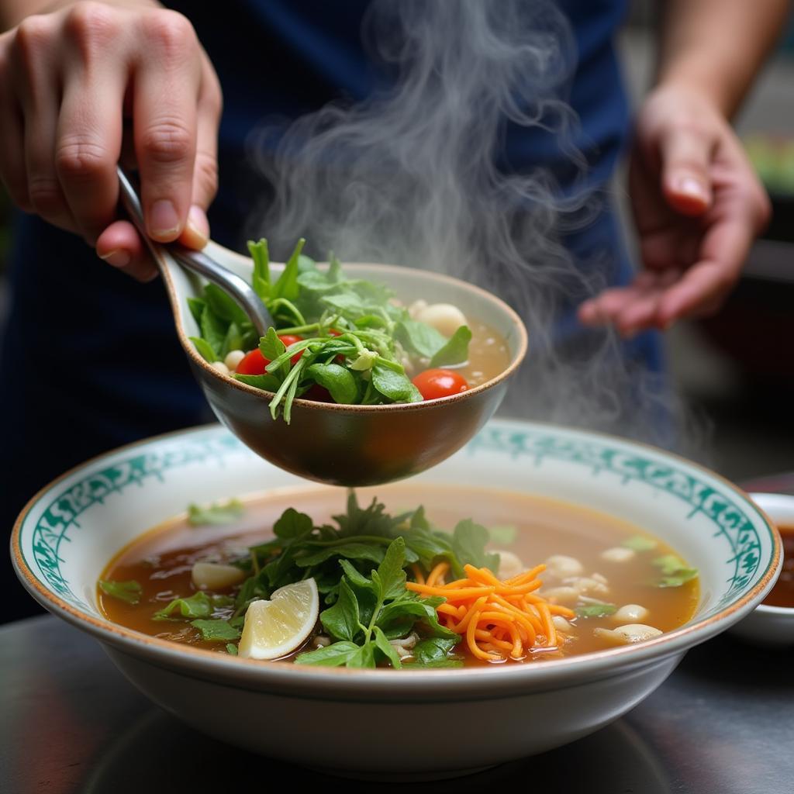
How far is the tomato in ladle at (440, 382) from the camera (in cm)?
65.8
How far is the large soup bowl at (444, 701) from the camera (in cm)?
57.3
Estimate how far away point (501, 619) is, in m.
0.65
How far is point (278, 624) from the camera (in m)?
0.64
